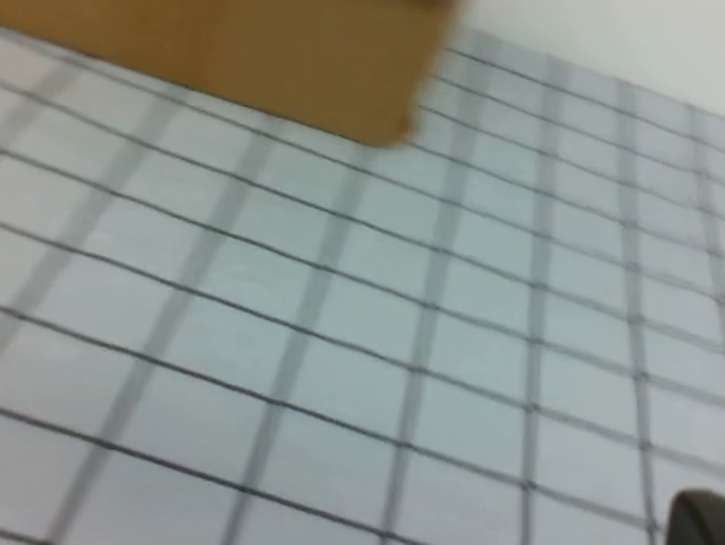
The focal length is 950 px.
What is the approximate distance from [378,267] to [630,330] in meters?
0.12

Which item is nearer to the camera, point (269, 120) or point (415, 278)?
point (415, 278)

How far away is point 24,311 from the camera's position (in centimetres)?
32.8

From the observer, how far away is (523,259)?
43.9 centimetres

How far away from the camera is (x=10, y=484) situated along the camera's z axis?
280 millimetres

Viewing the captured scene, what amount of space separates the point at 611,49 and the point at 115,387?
405mm

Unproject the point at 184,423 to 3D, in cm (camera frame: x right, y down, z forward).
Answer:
(-5.9, 5.0, 31.4)

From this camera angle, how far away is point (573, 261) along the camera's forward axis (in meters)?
0.45

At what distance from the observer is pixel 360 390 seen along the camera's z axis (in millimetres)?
349

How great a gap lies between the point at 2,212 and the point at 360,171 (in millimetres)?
163

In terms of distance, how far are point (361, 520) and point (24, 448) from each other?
0.11 m

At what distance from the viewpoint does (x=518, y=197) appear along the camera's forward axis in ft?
1.56

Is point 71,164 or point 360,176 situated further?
point 360,176

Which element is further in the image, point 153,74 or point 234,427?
point 153,74

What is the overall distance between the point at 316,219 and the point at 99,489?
0.17 metres

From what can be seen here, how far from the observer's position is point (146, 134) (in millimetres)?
418

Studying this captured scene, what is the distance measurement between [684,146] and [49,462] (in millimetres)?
419

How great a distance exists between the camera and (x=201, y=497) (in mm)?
296

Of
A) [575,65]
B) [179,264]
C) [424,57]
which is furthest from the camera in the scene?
[575,65]

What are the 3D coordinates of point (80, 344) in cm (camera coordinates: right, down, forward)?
(-9.6, 2.5, 32.5)

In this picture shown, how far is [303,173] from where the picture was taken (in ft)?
1.42

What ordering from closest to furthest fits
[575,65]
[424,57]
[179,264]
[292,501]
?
1. [292,501]
2. [179,264]
3. [424,57]
4. [575,65]

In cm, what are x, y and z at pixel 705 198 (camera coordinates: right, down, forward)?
(18.9, -4.0, 53.1)
